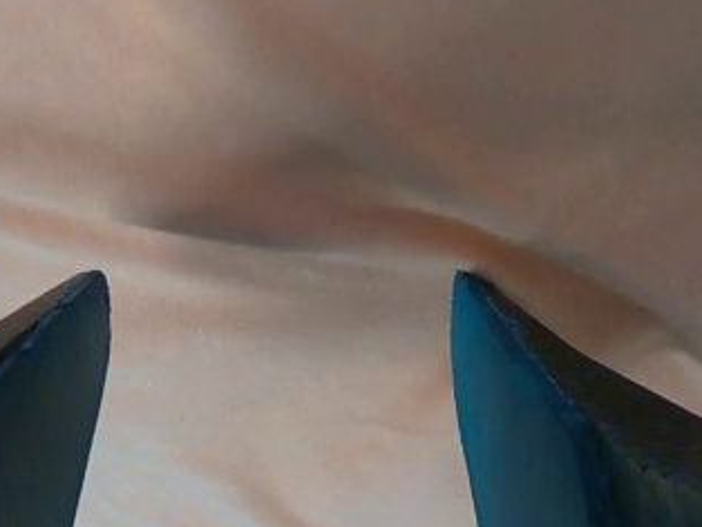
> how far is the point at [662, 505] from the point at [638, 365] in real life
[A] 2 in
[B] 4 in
[B]
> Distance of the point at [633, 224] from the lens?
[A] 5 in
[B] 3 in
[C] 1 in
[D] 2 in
[A]
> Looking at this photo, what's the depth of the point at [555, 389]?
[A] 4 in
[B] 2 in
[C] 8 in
[A]
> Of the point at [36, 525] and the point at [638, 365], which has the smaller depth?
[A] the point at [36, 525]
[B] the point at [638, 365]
[A]
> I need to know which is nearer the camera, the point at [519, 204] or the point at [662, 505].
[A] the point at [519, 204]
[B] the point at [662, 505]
[B]
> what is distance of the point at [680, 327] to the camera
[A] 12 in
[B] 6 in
[B]
